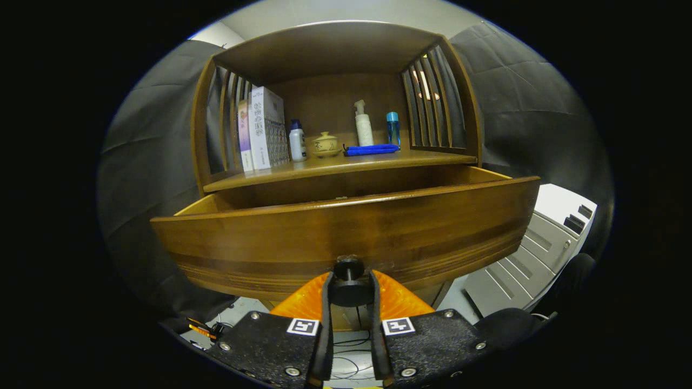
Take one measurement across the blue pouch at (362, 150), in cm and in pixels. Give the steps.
True size: about 14.2 cm
Edge pixels: (343, 152), (399, 147)
Size in the image = sqrt((399 - 343)^2 + (152 - 147)^2) = 56 px
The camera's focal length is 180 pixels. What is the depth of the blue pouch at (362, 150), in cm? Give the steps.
Distance from the camera = focal length * true size / size in the image = 180 * 14.2 / 56 = 45.6 cm
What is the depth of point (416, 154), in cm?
34.8
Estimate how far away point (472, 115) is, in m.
0.233
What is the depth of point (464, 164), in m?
0.286
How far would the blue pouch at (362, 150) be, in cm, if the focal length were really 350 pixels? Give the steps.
Distance from the camera = focal length * true size / size in the image = 350 * 14.2 / 56 = 88.8 cm
